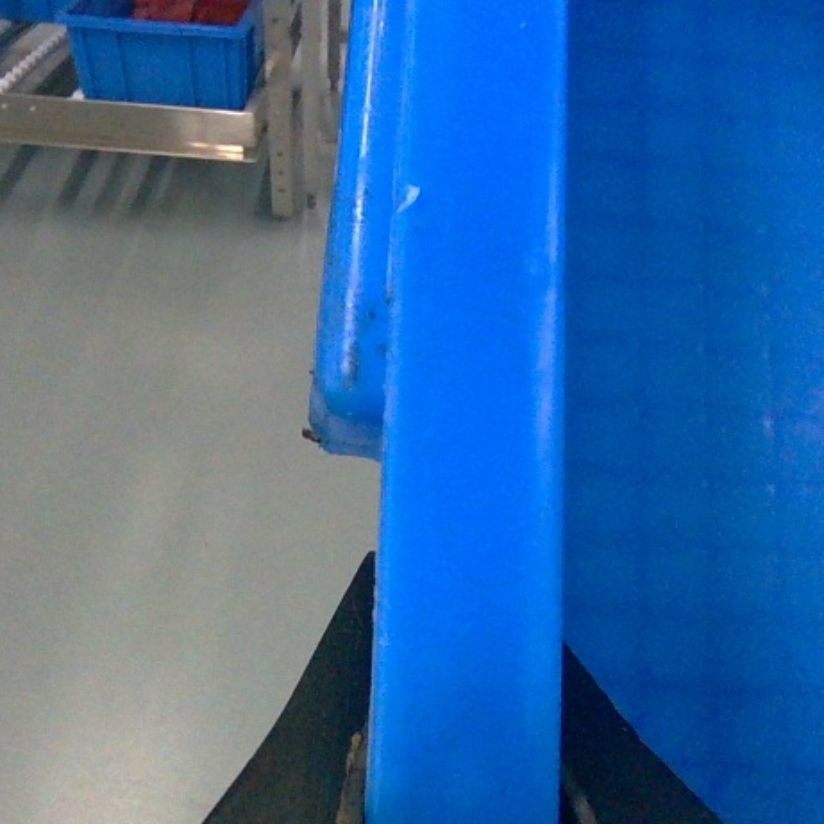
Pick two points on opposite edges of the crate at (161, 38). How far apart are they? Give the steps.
Actual size ~ 36.1 cm
Edge pixels: (70, 38), (261, 38)
Size in the image = 261 - 70 = 191 px
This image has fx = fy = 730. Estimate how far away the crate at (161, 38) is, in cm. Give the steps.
Depth = focal length * actual size / size in the image = 730 * 36.1 / 191 = 138.0 cm
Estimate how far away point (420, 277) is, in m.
0.066
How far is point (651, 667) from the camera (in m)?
0.205
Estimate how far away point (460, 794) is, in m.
0.060
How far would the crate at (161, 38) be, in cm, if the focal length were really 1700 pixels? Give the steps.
Depth = focal length * actual size / size in the image = 1700 * 36.1 / 191 = 321.3 cm
